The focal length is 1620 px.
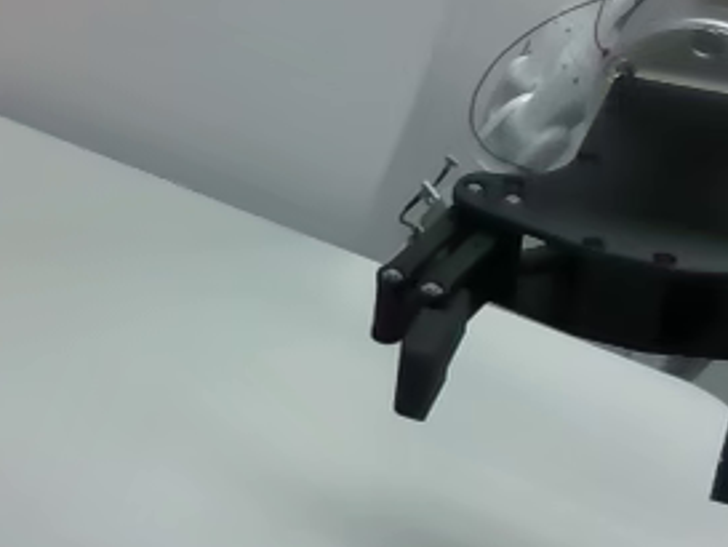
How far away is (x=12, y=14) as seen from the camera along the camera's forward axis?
859mm

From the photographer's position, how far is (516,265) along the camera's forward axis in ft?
1.311

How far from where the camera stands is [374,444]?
24.36 inches

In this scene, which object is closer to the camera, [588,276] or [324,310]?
[588,276]

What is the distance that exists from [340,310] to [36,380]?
220mm

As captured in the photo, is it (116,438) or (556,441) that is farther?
(556,441)

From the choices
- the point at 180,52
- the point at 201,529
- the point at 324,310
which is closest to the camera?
the point at 201,529

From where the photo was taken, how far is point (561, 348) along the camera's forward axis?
0.823 meters

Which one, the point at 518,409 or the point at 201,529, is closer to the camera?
the point at 201,529

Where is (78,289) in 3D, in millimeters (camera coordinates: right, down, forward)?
(-116, 6, 654)

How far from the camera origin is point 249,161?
883 millimetres

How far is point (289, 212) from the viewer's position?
893mm

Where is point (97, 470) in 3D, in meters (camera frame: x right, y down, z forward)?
(-0.085, 0.063, 0.514)

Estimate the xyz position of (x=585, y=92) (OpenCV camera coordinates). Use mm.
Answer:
(262, -217, 2015)

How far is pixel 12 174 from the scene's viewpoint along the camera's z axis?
29.84 inches

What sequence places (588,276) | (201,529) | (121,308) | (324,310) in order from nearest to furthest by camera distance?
(588,276), (201,529), (121,308), (324,310)

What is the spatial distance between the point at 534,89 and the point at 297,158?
1.192 meters

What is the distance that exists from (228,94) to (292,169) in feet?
0.176

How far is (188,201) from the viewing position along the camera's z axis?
0.824 meters

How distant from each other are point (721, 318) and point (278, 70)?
51.0 cm

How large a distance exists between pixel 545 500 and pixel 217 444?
0.455 ft

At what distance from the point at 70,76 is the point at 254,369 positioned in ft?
0.951

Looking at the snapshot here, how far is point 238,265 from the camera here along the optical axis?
759 millimetres
